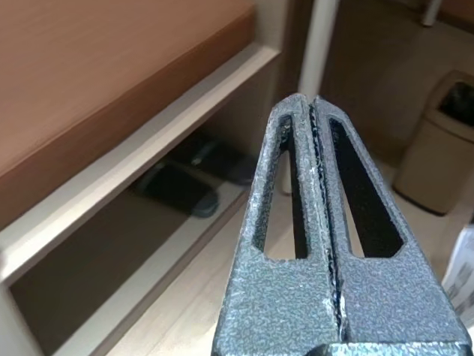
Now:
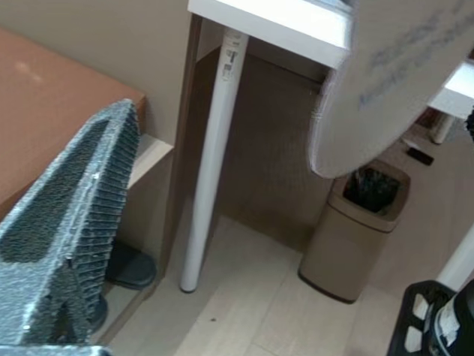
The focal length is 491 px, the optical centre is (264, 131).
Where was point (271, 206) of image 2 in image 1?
[367, 126]
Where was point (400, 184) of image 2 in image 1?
out of view
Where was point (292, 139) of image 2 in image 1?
[390, 65]
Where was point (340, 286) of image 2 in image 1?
[433, 199]
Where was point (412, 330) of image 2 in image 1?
out of view
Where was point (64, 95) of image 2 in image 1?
[185, 2]
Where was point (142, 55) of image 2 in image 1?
out of view
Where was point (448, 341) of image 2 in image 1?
out of view
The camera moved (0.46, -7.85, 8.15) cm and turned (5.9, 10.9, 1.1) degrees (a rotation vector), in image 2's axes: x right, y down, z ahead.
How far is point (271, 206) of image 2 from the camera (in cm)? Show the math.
In image 1: (367, 126)
Lens distortion: small
With the camera's turn undone = (367, 126) rotated by (-5.9, -10.9, -1.1) degrees = (273, 175)
Shift in y = 175 - 206 = -31 px
Pixels from centre = 175 - 131 = 44 px
Depth = (focal length × move down - pixels from centre × move ahead) / shift = (491 × (-7.85) - 44 × 8.15) / (-31) = (-3854.35 - 358.6) / (-31) = -4212.95 / (-31) = 135.9 cm
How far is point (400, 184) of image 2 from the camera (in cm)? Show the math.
In image 1: out of view, so can't triangulate
Estimated depth ≈ 112.5 cm
